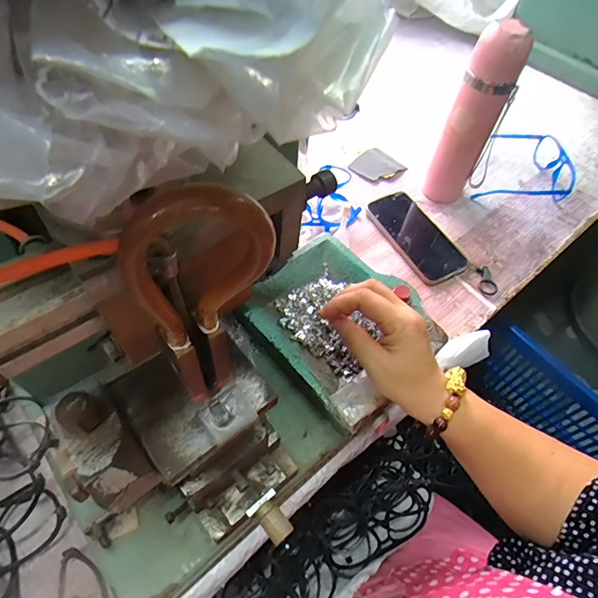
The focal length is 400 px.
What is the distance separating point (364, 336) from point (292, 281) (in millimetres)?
127

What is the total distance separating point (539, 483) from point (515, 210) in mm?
456

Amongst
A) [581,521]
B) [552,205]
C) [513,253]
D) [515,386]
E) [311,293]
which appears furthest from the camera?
[515,386]

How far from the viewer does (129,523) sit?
33.0 cm

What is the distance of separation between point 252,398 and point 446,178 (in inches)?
19.75

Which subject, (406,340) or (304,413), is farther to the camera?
(304,413)

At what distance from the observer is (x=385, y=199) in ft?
1.983

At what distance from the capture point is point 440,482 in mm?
564

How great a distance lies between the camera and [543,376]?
0.868 meters

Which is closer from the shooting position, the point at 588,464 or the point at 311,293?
the point at 588,464

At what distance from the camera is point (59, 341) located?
0.510 ft

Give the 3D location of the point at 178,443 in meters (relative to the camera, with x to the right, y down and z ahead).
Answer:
(-0.068, 0.083, 0.233)

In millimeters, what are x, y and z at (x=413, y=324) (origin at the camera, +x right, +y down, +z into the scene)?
(96, 22, 335)

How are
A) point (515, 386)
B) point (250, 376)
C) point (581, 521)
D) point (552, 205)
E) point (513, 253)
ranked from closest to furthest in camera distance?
1. point (250, 376)
2. point (581, 521)
3. point (513, 253)
4. point (552, 205)
5. point (515, 386)

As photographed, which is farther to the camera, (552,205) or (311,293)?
(552,205)

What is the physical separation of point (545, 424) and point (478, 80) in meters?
0.854

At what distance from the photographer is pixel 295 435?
37.6cm

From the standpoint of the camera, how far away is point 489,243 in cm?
58.8

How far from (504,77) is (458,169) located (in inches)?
6.14

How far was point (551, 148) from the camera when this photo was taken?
679mm

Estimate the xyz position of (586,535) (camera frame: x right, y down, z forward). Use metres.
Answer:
(0.221, 0.181, 0.305)

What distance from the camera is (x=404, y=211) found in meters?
0.592

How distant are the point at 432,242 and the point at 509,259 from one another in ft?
0.374
